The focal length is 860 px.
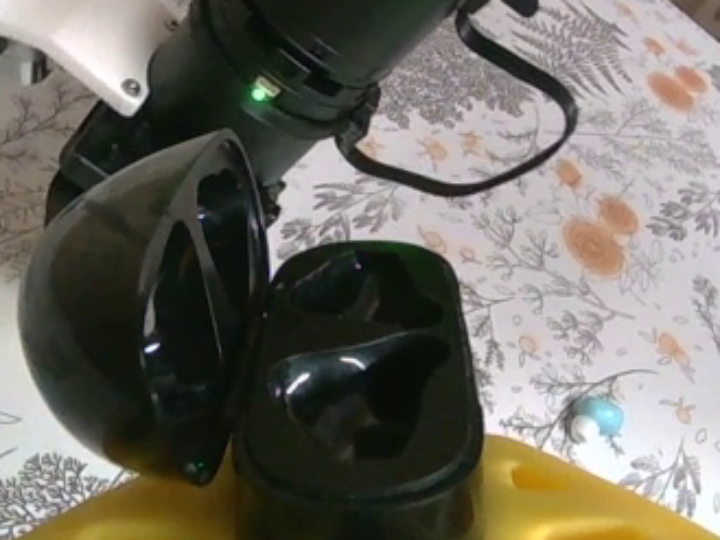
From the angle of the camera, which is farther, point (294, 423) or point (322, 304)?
point (322, 304)

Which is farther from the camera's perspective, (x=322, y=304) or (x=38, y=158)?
(x=38, y=158)

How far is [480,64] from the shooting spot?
1.803 feet

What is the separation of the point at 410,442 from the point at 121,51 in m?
0.22

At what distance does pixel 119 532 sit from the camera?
7.4cm

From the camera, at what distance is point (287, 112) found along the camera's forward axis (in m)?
0.24

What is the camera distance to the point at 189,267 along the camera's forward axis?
0.08 m

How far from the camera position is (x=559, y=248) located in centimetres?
47.3

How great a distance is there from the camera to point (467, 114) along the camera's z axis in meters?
0.51

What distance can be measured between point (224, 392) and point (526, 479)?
0.03 meters

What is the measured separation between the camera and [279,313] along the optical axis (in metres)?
0.09

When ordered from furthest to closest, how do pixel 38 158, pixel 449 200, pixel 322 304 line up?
pixel 449 200 > pixel 38 158 > pixel 322 304

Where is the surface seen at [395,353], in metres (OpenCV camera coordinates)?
(0.003, 0.008, 0.082)

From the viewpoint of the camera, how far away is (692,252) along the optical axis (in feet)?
1.72

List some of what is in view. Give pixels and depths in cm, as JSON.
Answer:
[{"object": "glossy black clamshell charging case", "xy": [349, 471], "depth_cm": 6.5}]

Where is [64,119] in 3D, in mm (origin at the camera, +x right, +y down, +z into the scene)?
(-135, -69, 381)

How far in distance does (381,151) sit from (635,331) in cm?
16.5

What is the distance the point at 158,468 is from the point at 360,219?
358 mm
